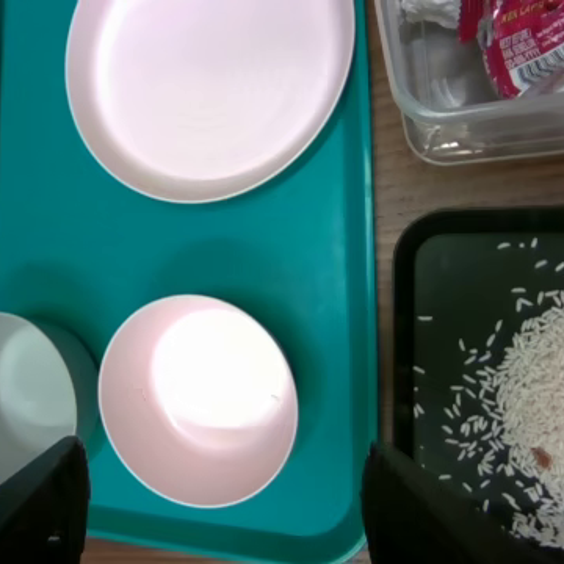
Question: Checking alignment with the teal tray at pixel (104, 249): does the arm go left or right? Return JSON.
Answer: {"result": "left"}

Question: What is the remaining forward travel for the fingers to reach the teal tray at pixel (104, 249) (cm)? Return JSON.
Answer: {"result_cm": 25.9}

